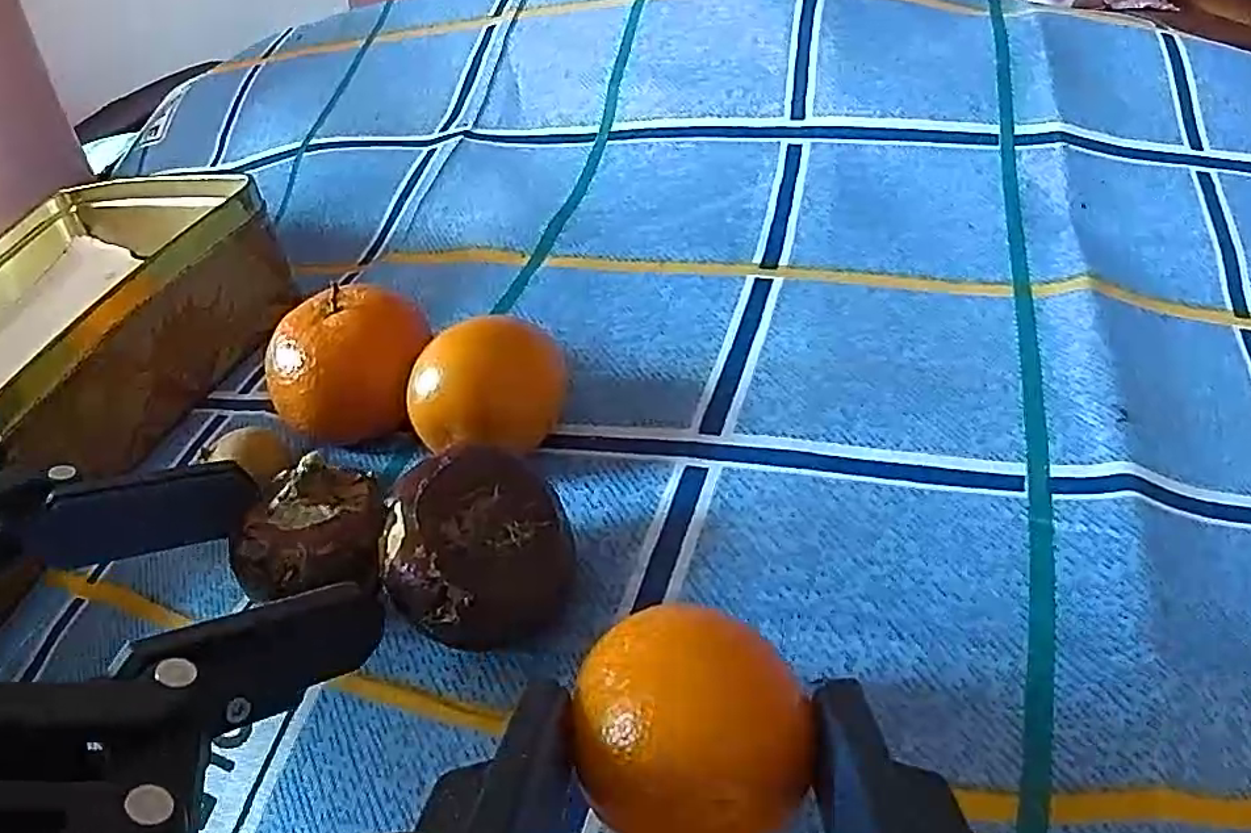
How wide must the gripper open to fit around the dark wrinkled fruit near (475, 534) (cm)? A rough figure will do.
4 cm.
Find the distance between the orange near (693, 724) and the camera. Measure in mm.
102 mm.
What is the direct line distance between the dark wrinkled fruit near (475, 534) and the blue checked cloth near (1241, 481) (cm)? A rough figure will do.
18 cm.
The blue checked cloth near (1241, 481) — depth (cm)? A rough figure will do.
16 cm.
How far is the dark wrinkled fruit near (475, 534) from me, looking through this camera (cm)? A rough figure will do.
15 cm.
